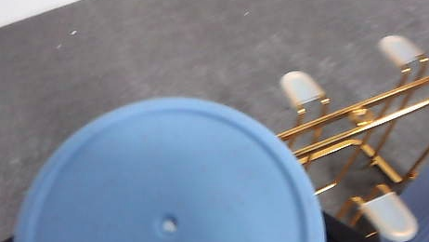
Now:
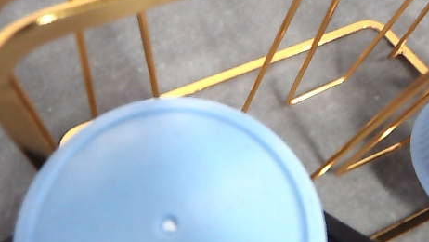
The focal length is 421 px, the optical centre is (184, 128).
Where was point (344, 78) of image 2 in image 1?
[335, 183]
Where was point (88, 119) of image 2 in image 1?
hidden
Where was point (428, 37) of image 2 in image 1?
[398, 150]
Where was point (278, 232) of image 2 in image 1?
moved
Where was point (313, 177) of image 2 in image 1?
out of view
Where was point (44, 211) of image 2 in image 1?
moved
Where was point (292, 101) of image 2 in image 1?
hidden
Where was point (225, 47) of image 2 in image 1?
hidden
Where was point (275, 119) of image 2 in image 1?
hidden
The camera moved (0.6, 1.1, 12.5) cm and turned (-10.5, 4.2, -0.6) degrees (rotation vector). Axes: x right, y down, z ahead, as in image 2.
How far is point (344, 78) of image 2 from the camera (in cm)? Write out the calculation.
Same point in image 1: (335, 183)
Lens distortion: small
With the camera's turn undone = (335, 183) rotated by (10.5, -4.2, 0.6) degrees = (300, 106)
Shift in x = 300 - 344 = -44 px
Pixels from centre = 300 - 184 = 116 px
Depth = (focal length * move right - pixels from centre * move ahead) / shift = (421 * 0.6 - 116 * 12.5) / (-44) = (252.6 - 1450) / (-44) = -1197.4 / (-44) = 27.2 cm
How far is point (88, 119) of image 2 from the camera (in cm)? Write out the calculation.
Same point in image 1: hidden, so can't triangulate
Estimated depth ~ 25.5 cm
